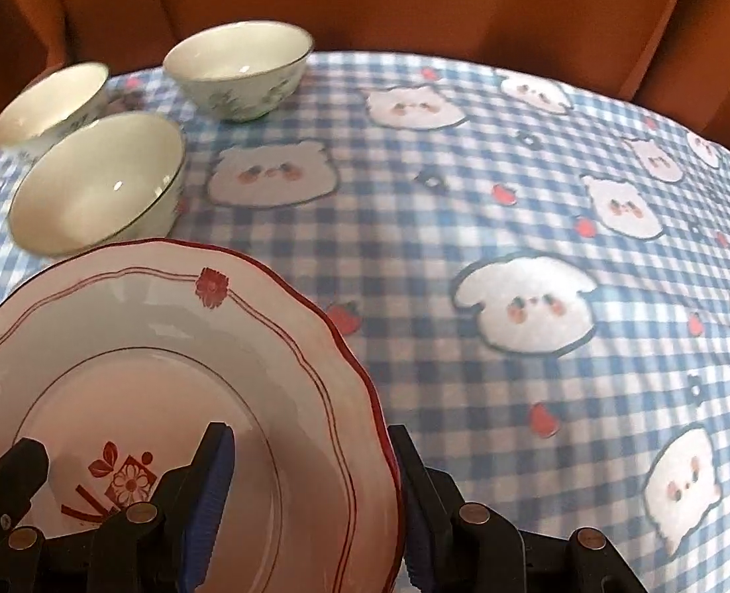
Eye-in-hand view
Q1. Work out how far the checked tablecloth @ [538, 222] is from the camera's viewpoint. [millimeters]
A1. 316 mm.

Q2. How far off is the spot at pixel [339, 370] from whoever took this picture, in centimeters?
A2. 10.9 cm.

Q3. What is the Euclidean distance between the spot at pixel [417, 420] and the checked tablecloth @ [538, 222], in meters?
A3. 0.198 m.

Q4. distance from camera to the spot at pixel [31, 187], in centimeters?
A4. 20.3 cm.

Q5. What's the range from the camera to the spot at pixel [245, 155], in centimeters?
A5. 31.9 cm.

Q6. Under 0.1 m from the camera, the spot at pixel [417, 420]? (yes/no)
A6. No.

